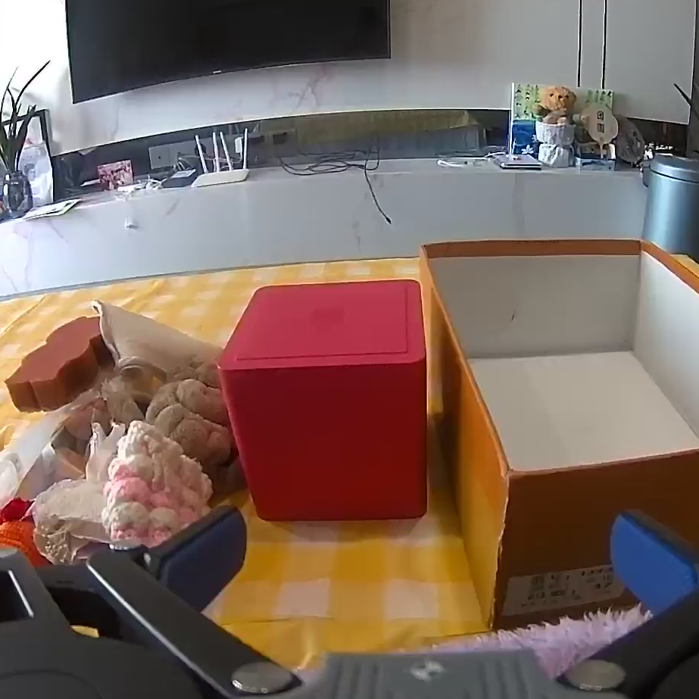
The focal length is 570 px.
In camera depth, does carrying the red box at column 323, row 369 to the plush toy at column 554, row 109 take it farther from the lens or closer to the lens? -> farther
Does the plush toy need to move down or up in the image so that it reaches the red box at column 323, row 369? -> down
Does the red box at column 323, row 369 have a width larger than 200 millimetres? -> Nope
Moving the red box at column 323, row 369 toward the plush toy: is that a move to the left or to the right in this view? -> right
